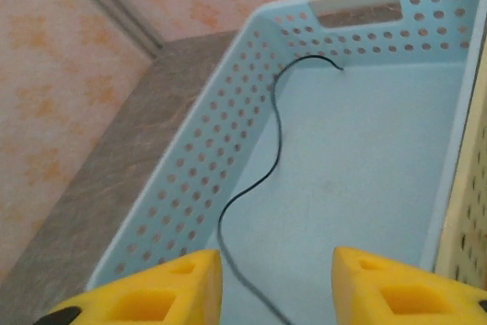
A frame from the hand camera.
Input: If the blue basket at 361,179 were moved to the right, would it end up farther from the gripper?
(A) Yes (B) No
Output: A
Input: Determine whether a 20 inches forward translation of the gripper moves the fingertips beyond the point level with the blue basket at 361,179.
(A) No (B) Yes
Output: B
